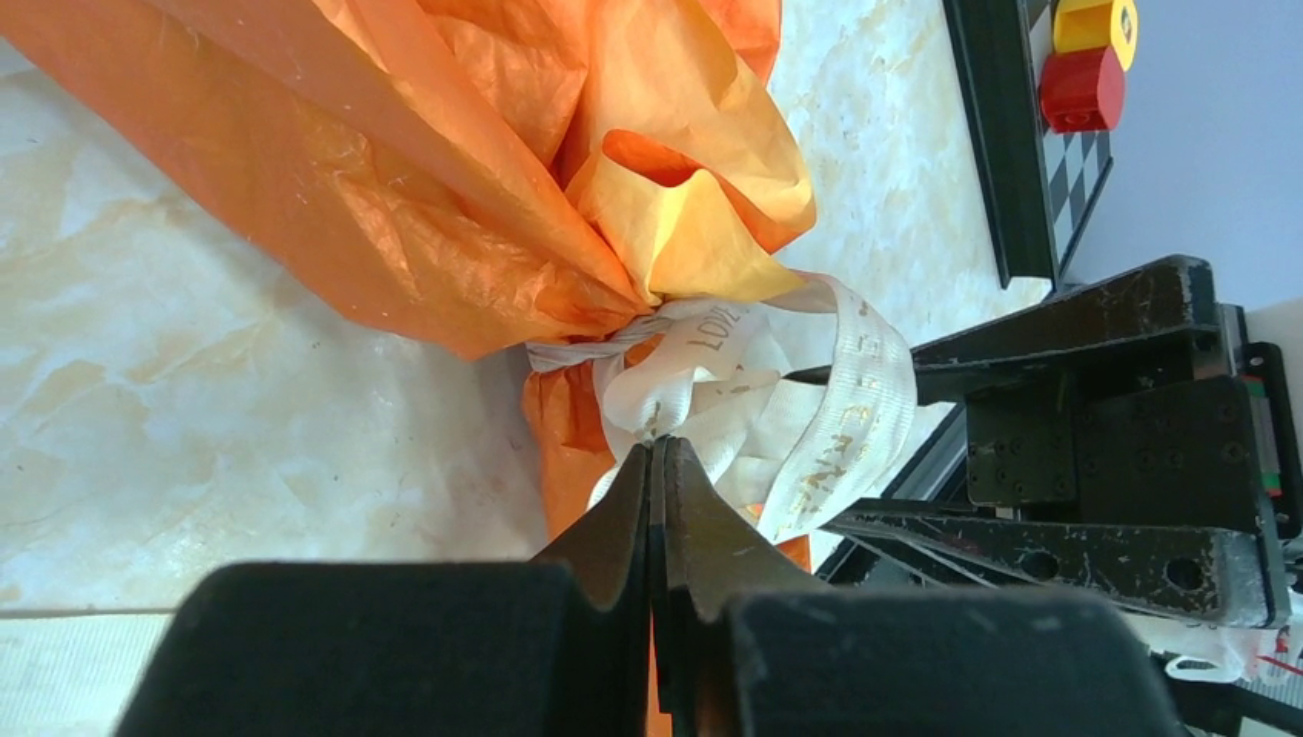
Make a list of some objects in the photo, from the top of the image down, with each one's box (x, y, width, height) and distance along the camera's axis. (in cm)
1. checkered board: [1025, 0, 86, 266], 47.8 cm
2. orange plastic bag: [0, 0, 814, 534], 10.8 cm
3. red plastic cap: [1039, 46, 87, 88], 39.6 cm

